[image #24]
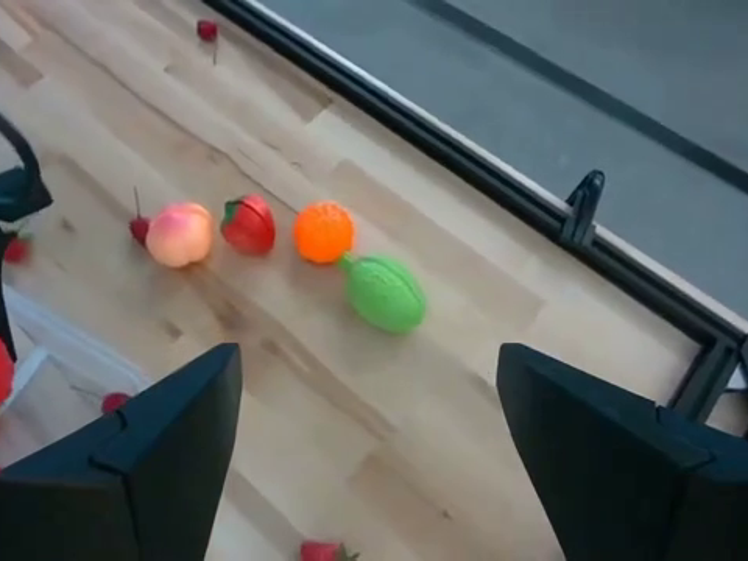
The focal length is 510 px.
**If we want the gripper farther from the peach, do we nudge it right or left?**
right

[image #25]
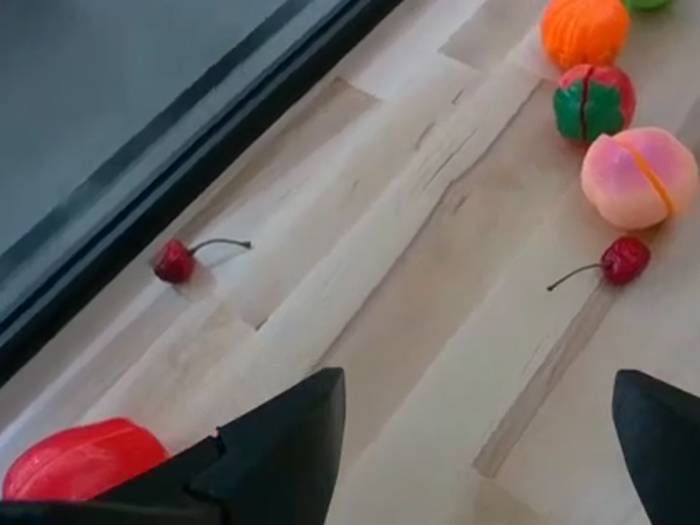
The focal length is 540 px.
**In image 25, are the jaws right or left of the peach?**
left

